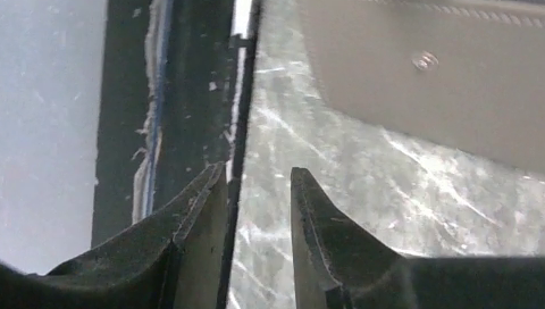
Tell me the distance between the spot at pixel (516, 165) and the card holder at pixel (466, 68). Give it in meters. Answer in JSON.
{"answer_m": 0.046}
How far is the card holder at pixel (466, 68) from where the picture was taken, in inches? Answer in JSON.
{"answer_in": 7.1}
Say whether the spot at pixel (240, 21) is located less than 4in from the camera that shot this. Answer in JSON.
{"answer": false}
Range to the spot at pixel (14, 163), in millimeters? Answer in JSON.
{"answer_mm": 412}
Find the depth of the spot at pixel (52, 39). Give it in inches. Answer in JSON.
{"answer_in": 14.3}
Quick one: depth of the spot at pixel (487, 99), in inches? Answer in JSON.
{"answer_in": 7.2}
